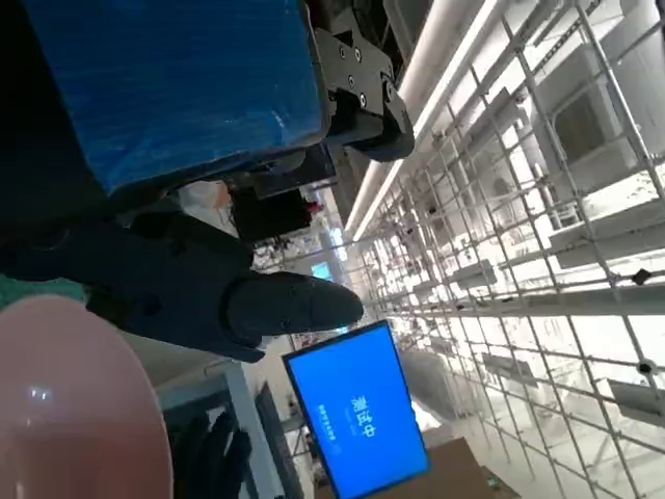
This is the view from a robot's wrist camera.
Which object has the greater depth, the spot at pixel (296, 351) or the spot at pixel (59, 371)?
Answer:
the spot at pixel (296, 351)
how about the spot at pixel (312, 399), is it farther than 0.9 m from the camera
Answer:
yes
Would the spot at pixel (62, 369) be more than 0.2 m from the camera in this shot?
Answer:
yes
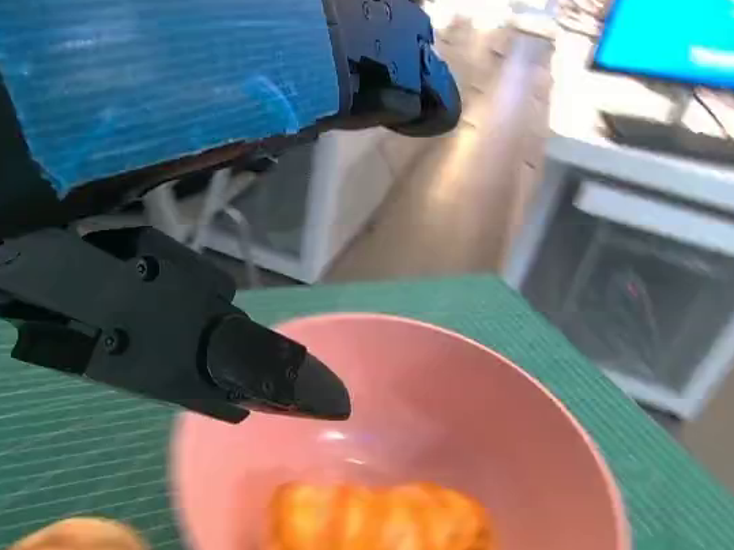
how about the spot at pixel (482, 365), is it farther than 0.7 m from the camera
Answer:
no
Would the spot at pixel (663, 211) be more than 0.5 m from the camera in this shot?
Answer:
yes
